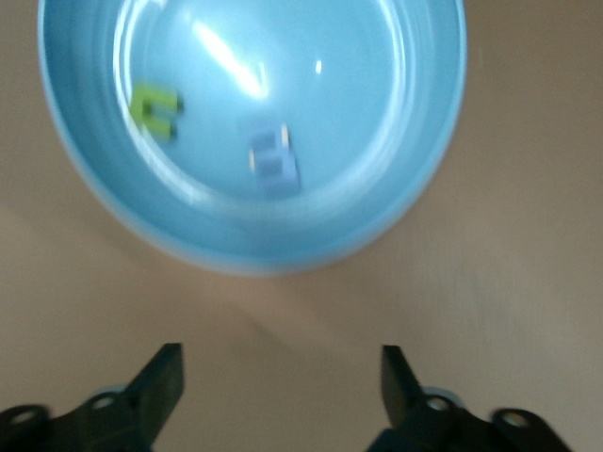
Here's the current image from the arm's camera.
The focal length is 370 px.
On a slide of this picture viewed from its printed side, which way from the blue letter at pixel (273, 159) is the green letter at pixel (139, 105), right or left? -> Left.
Counting the blue letter at pixel (273, 159) and the green letter at pixel (139, 105), how many lie further right in the image than the green letter at pixel (139, 105): none or one? -> One.
